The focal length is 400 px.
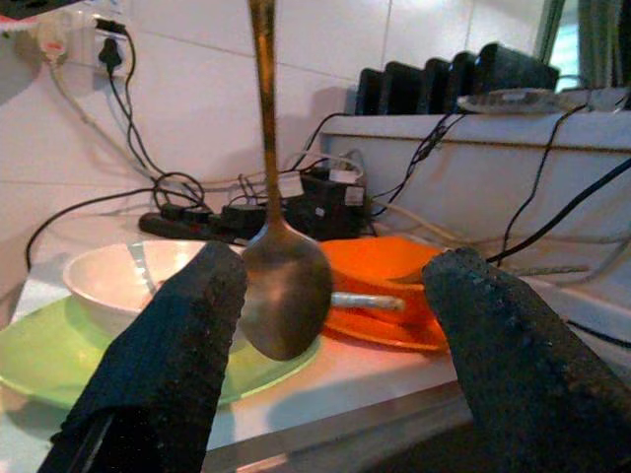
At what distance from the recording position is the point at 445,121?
57.7 centimetres

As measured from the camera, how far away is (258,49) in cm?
12.7

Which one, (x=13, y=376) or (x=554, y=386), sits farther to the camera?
(x=13, y=376)

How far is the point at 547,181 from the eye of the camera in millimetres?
462

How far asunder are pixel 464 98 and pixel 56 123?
65.5 cm

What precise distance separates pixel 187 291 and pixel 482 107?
517 mm

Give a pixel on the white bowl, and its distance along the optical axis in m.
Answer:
(118, 281), 0.320 m

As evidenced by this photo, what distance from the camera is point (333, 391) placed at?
288 mm

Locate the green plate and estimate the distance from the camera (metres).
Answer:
(40, 361), 0.270 metres

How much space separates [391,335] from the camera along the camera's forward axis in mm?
374

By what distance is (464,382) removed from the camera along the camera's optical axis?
8.3 centimetres

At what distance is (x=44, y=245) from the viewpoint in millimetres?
555

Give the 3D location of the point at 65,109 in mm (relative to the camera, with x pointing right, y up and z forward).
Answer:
(-426, 211, 674)

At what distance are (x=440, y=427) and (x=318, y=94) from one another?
2.489 ft

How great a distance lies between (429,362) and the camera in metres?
0.344

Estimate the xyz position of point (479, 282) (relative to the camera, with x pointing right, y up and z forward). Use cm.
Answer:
(3.4, -1.0, 8.2)

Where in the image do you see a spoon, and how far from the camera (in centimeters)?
(281, 281), 17.4 centimeters

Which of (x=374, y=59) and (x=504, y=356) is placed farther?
(x=374, y=59)

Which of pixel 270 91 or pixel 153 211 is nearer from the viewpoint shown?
pixel 270 91

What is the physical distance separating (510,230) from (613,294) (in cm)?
12.4
